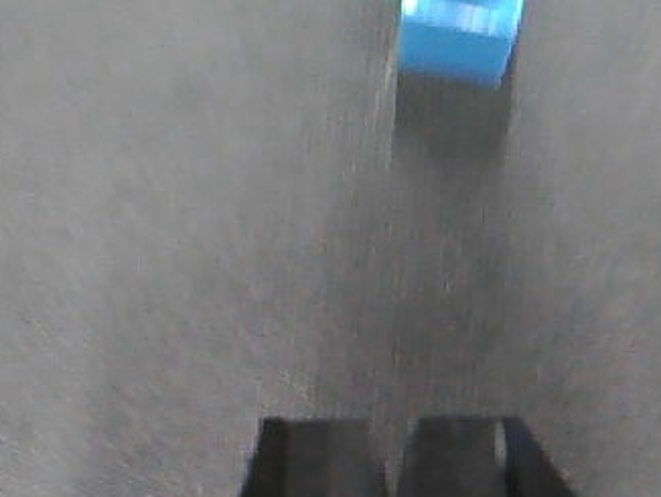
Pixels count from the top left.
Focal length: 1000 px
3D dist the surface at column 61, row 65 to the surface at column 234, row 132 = 58 mm
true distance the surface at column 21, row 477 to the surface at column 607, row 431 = 157 mm
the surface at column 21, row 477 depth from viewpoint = 273 mm
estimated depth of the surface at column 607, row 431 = 270 mm
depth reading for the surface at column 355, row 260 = 286 mm
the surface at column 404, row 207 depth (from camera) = 289 mm
